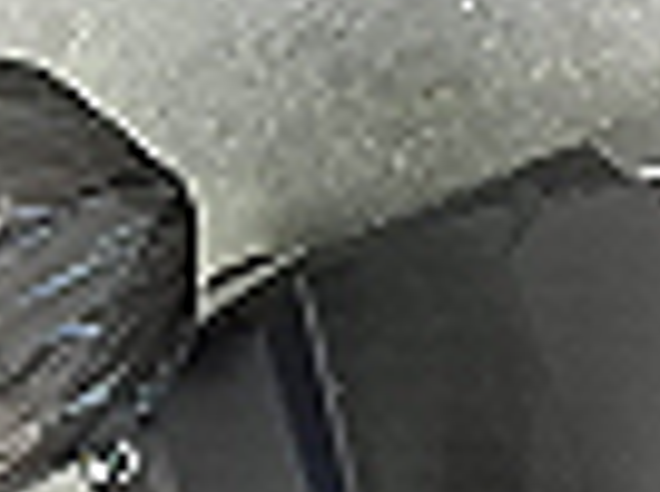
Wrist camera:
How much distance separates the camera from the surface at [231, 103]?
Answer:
The surface at [231, 103] sits about 34.5in away.
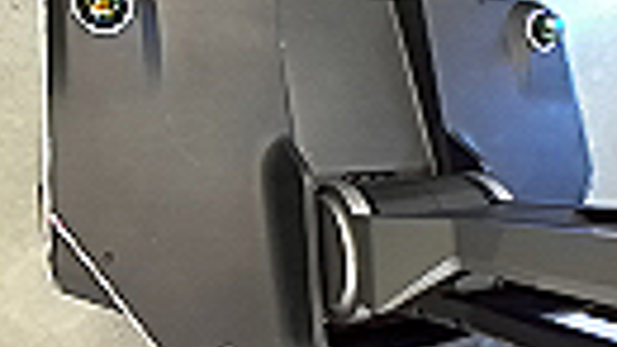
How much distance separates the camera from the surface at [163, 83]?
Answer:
The surface at [163, 83] sits about 16.3in away.
